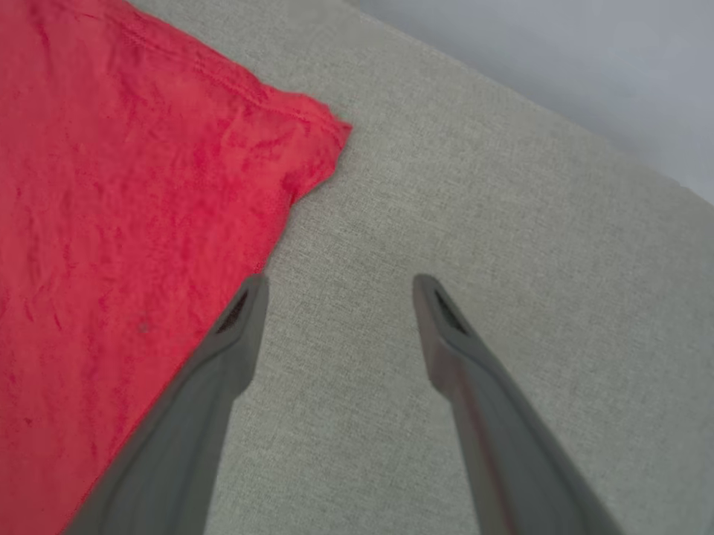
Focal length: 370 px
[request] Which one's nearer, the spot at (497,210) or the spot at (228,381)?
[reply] the spot at (228,381)
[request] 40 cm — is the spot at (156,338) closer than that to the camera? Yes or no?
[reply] yes
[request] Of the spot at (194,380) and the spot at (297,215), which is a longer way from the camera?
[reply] the spot at (297,215)
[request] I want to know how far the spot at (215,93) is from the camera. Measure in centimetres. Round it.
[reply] 22 cm
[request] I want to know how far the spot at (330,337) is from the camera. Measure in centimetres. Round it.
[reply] 22 cm
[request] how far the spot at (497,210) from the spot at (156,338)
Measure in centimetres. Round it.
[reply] 22 cm
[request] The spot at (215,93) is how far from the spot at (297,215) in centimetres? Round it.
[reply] 9 cm
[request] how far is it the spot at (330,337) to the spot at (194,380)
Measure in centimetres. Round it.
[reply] 14 cm
